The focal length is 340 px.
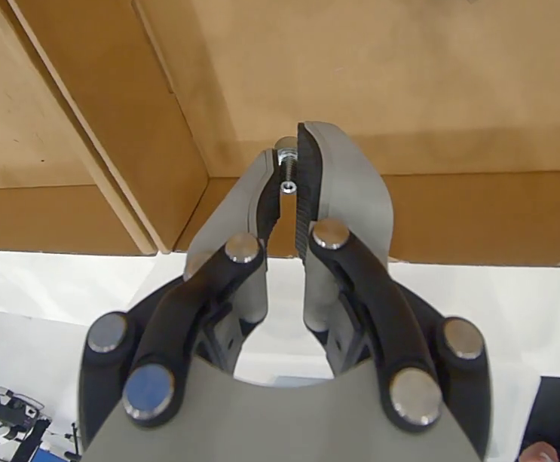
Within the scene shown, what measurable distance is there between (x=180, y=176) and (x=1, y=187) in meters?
0.208

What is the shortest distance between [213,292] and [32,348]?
11.097 feet

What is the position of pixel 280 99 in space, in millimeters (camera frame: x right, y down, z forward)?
(0, -80, 190)

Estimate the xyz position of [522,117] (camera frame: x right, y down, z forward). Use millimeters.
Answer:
(130, -60, 164)

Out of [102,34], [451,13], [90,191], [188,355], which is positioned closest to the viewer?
[188,355]

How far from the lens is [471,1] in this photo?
0.422 ft

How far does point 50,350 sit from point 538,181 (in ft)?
10.805

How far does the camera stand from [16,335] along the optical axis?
2744 millimetres

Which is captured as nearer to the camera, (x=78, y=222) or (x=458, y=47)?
(x=458, y=47)

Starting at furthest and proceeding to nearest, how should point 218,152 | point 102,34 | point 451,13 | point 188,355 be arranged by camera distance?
point 218,152
point 102,34
point 451,13
point 188,355

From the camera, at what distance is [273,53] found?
6.68 inches

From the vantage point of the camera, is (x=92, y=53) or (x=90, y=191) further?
(x=90, y=191)

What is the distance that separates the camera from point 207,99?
7.94 inches

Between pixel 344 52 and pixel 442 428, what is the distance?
0.158 metres

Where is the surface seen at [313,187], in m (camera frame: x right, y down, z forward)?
(0.010, -0.015, 0.104)

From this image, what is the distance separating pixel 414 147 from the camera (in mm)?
192

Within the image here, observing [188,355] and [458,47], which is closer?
[188,355]

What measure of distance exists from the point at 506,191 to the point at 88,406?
0.203m

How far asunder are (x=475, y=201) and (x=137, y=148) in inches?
7.69

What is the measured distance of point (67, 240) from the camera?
25.4 centimetres

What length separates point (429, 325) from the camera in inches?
3.12

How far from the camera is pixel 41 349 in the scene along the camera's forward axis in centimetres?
283.2

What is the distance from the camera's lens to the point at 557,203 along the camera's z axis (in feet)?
0.567
